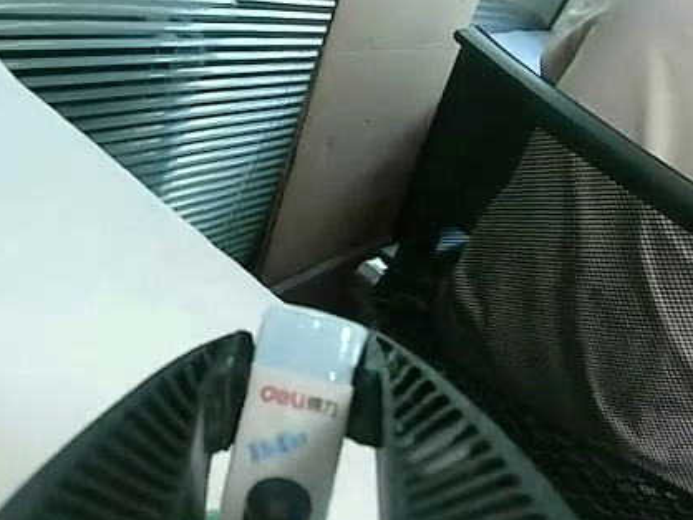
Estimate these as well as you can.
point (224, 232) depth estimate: 123.2 centimeters
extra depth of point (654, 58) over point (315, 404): 60.3 centimeters
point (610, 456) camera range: 75.1 centimeters
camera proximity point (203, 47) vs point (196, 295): Point (196, 295)
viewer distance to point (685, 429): 71.4 centimeters
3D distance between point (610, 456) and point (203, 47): 67.7 centimeters
